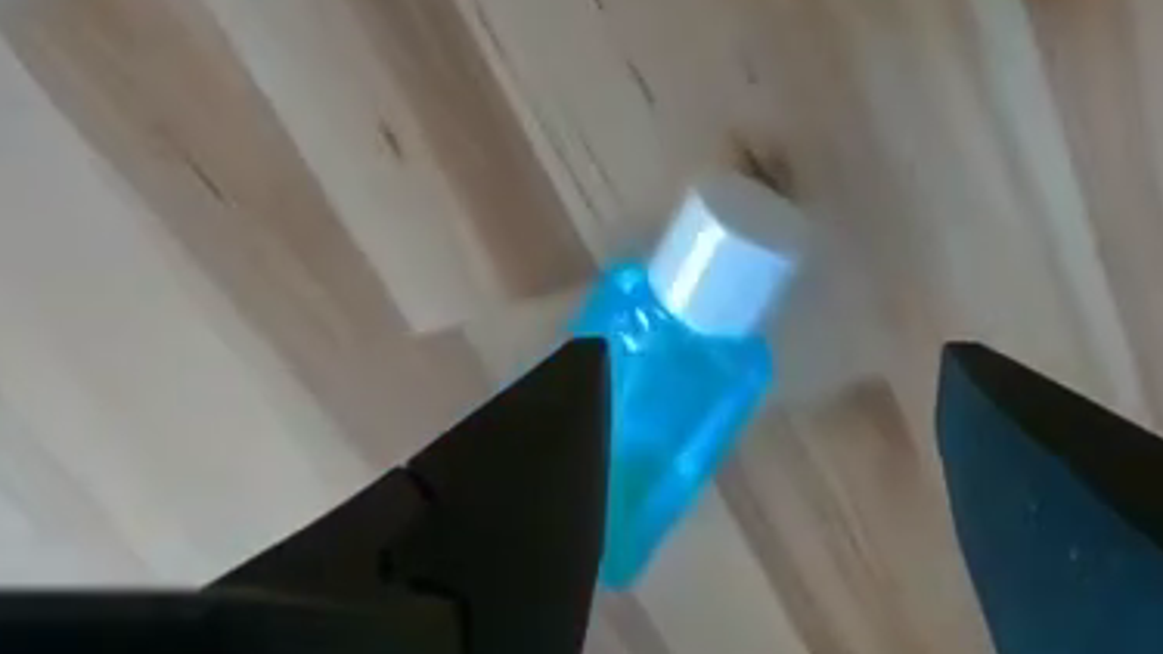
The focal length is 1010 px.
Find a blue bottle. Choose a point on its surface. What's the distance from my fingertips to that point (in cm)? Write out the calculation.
Where the fingertips would meet: at (773, 405), depth ≈ 11.0 cm
Blue bottle: at (677, 311), depth ≈ 18.1 cm
Forward = object depth - fingertip depth = 18.1 - 11.0 = 7.1 cm
Right of the fingertips ≈ -1.1 cm
Down from the fingertips ≈ -0.4 cm
Distance = √(forward² + right² + down²) = √(7.1² + (-1.1)² + (-0.4)²) = 7.2 cm
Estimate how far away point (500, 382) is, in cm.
21.6
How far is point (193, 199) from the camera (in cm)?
20.7
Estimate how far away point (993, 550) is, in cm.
9.1
